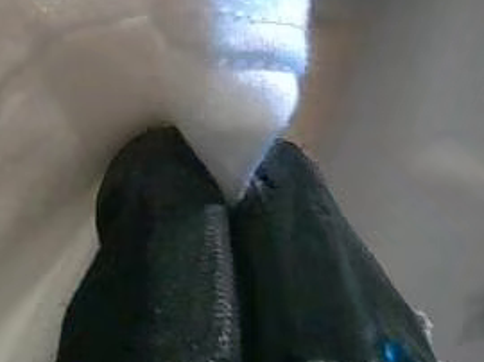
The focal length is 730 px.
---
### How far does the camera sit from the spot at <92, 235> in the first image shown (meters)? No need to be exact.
0.09 m.

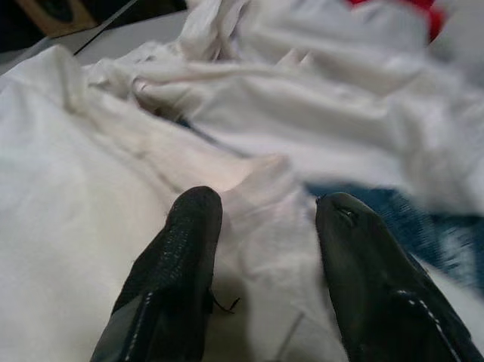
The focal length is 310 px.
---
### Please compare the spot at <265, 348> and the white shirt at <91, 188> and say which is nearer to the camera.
The spot at <265, 348>.

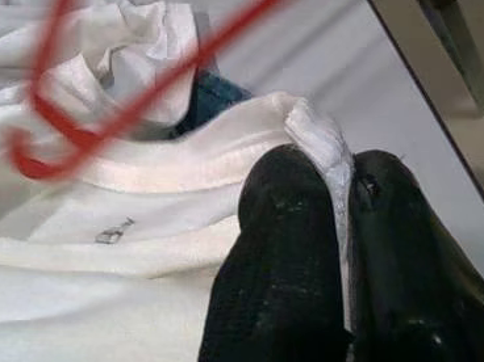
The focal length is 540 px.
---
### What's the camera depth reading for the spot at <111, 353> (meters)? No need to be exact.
0.13 m.

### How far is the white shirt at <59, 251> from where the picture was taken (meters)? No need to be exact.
0.17 m.

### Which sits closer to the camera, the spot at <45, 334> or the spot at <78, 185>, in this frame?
The spot at <45, 334>.

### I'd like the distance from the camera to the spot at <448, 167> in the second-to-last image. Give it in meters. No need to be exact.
0.12 m.

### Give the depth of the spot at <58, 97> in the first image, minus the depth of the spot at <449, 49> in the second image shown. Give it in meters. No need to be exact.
-0.12 m.

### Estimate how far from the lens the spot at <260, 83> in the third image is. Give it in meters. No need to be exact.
0.22 m.

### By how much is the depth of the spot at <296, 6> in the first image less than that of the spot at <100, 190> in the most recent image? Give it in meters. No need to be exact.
0.11 m.

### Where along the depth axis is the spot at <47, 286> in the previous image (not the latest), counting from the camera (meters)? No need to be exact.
0.10 m.

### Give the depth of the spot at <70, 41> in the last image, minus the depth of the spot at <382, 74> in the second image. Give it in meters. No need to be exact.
0.08 m.

